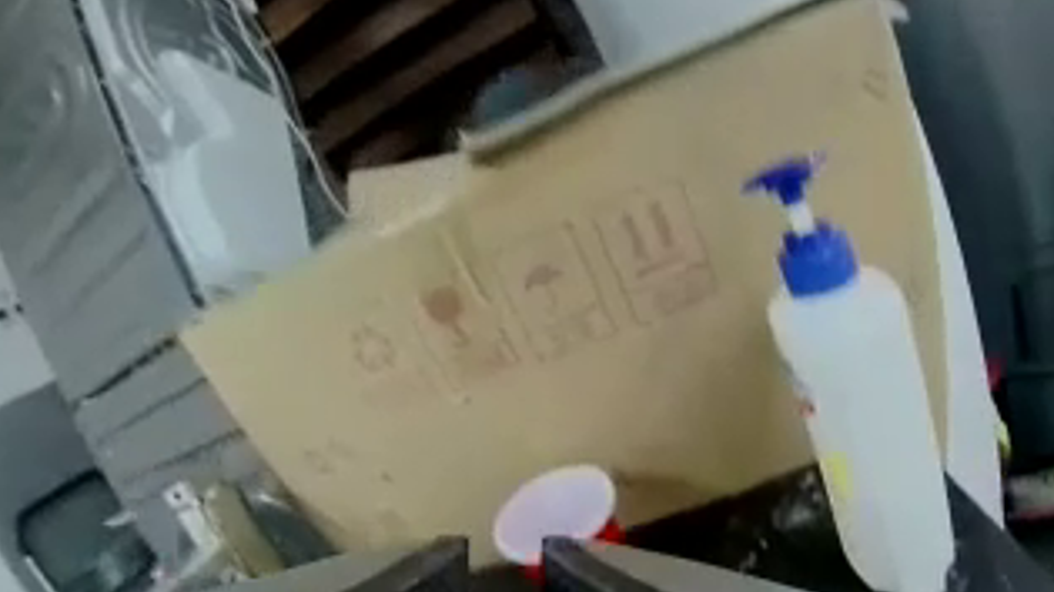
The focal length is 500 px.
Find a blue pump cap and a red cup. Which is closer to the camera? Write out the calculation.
Blue pump cap: at (814, 259), depth: about 18.3 cm
Red cup: at (560, 510), depth: about 27.3 cm
Compare the depths: 18.3 < 27.3
Closer: blue pump cap
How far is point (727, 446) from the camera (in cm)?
29.9
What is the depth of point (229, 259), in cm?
71.4
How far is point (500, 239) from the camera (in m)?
0.27
